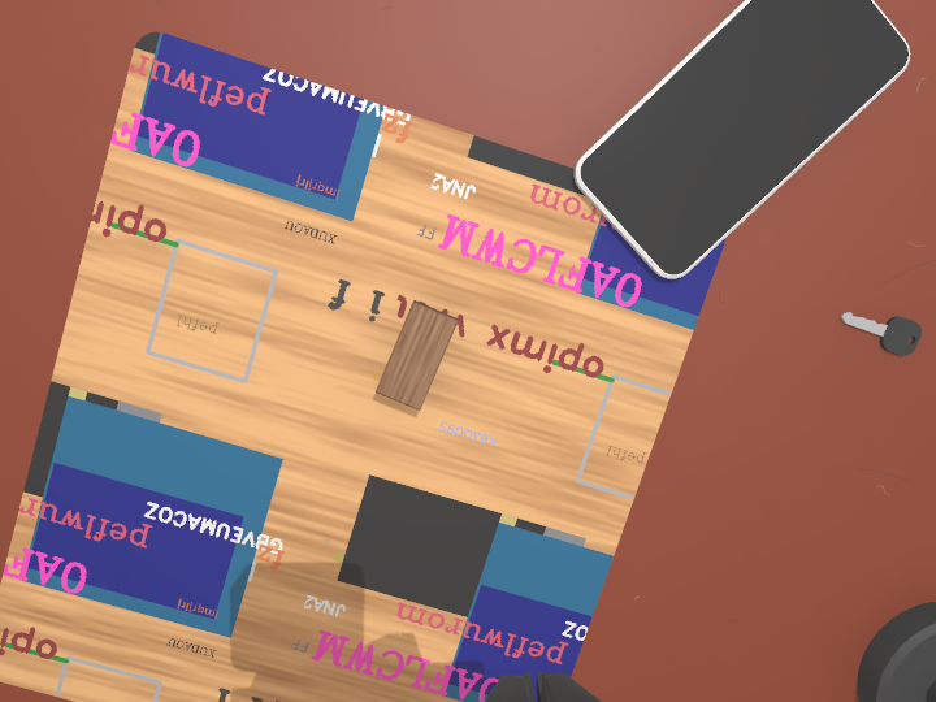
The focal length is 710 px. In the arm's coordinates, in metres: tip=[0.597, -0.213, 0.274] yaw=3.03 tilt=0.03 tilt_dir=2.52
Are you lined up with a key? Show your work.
Key: at (889, 332)
Going straight down, the gripper lands at: (478, 416)
Gap right in the image ≈ 0.212 m
Gap up in the image ≈ 0.036 m
Image right, in the arm's axes = (cos(yaw), sin(yaw)) = (cos(3.03), sin(3.03)) = (-0.994, 0.111)
Image up, in the arm's axes = (-sin(yaw), cos(yaw)) = (-0.111, -0.994)
Move = gap right × image right + gap up × image up = 0.212 × (-0.994, 0.111) + 0.036 × (-0.111, -0.994) = (-0.215, -0.012) m
Target = tip + move = (0.597, -0.213) + (-0.215, -0.012) = (0.382, -0.225) m
Length of the move = √((-0.215)² + (-0.012)²) = 0.215 m
Lined up (within 0.02 m)? 0.215 ≥ 0.02, so no
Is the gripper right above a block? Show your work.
Block: at (416, 355)
Going straight down, the gripper lands at: (478, 416)
Gap right in the image ≈ -0.029 m
Gap up in the image ≈ 0.035 m
Image right, in the arm's axes = (cos(yaw), sin(yaw)) = (cos(3.03), sin(3.03)) = (-0.994, 0.111)
Image up, in the arm's axes = (-sin(yaw), cos(yaw)) = (-0.111, -0.994)
Move = gap right × image right + gap up × image up = -0.029 × (-0.994, 0.111) + 0.035 × (-0.111, -0.994) = (0.025, -0.038) m
Target = tip + move = (0.597, -0.213) + (0.025, -0.038) = (0.622, -0.251) m
Length of the move = √(0.025² + (-0.038)²) = 0.045 m
Lined up (within 0.02 m)? 0.045 ≥ 0.02, so no
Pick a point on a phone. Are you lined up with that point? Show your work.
Phone: at (737, 122)
Going straight down, the gripper lands at: (478, 416)
Gap right in the image ≈ 0.130 m
Gap up in the image ≈ 0.141 m
Image right, in the arm's axes = (cos(yaw), sin(yaw)) = (cos(3.03), sin(3.03)) = (-0.994, 0.111)
Image up, in the arm's axes = (-sin(yaw), cos(yaw)) = (-0.111, -0.994)
Move = gap right × image right + gap up × image up = 0.130 × (-0.994, 0.111) + 0.141 × (-0.111, -0.994) = (-0.145, -0.126) m
Target = tip + move = (0.597, -0.213) + (-0.145, -0.126) = (0.452, -0.339) m
Length of the move = √((-0.145)² + (-0.126)²) = 0.192 m
Lined up (within 0.02 m)? 0.192 ≥ 0.02, so no
